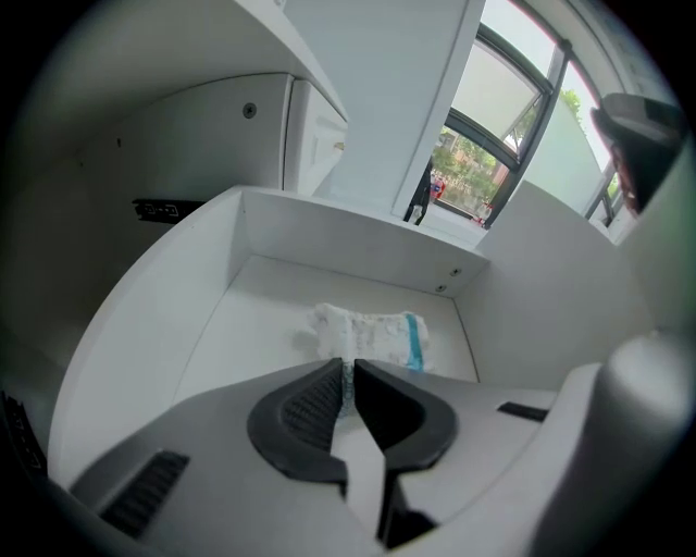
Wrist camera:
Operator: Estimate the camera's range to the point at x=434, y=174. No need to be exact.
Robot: 121cm
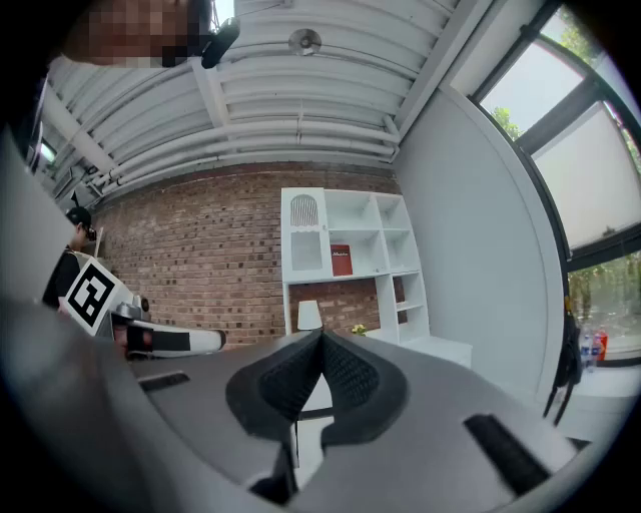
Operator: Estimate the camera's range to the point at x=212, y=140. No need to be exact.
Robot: 115cm
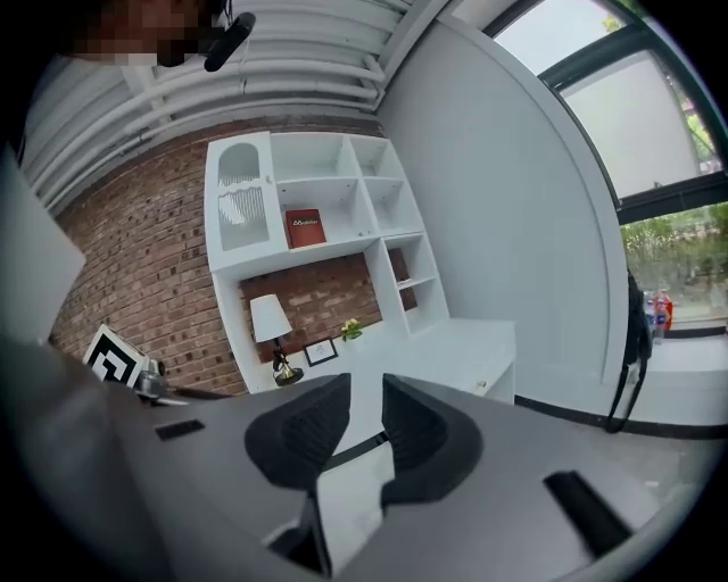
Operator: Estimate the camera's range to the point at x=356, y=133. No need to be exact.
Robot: 120cm
